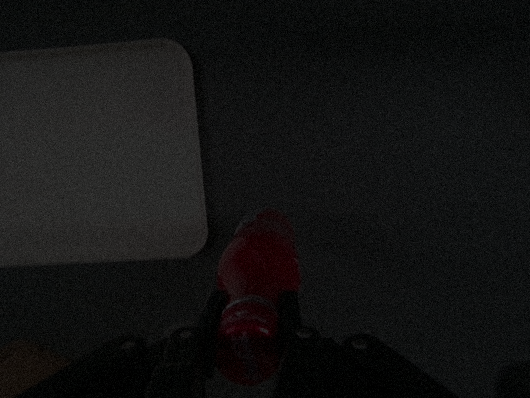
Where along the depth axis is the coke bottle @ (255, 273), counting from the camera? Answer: about 15.8 cm
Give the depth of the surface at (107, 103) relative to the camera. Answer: about 40.2 cm
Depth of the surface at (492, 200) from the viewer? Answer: about 40.5 cm
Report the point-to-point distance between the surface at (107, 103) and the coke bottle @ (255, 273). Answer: about 35.1 cm
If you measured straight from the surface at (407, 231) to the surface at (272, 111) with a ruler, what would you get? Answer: about 23.3 cm
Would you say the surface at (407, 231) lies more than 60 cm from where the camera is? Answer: nope
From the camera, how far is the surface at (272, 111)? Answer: about 39.8 cm
